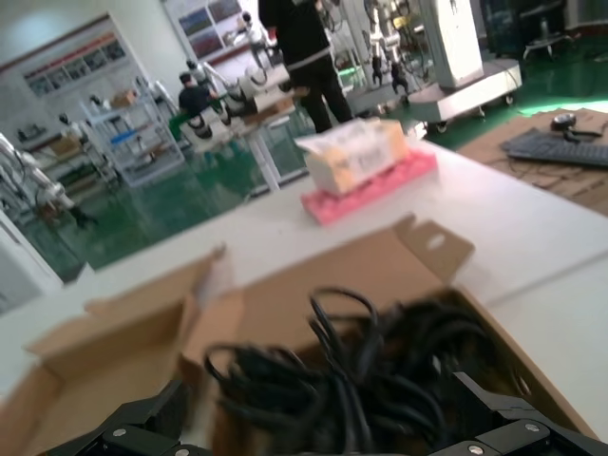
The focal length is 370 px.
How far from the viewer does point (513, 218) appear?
43.4 centimetres

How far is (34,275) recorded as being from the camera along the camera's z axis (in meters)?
2.064

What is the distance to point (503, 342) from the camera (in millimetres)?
258

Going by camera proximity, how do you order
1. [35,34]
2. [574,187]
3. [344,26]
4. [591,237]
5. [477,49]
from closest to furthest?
[591,237]
[574,187]
[477,49]
[344,26]
[35,34]

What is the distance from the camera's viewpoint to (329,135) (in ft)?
2.212

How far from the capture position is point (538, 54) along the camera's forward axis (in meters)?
2.745

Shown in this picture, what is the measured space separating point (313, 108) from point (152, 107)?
12.059 feet

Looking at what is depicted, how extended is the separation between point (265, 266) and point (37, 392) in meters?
0.345

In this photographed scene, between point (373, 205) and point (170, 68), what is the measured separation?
600.4 centimetres

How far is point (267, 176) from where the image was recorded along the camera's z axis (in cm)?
207.3

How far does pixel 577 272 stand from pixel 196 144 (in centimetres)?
186.0

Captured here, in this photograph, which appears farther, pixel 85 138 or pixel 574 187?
pixel 85 138

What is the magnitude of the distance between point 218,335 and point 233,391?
3.90 inches

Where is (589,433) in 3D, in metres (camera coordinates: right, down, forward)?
(0.148, 0.106, 0.192)

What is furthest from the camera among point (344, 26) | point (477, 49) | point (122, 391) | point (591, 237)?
point (344, 26)

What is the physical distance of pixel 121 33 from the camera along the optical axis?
5441mm

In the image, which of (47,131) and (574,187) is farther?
(47,131)

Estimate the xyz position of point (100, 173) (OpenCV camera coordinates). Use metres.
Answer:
(-3.229, -0.887, 5.803)

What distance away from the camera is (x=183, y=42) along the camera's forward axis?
5.579m

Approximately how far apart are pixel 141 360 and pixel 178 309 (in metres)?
0.086

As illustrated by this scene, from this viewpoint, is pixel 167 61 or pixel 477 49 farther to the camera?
pixel 167 61

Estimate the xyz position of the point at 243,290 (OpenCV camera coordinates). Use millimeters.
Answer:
(-90, 88, 542)

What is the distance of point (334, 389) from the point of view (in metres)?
0.236
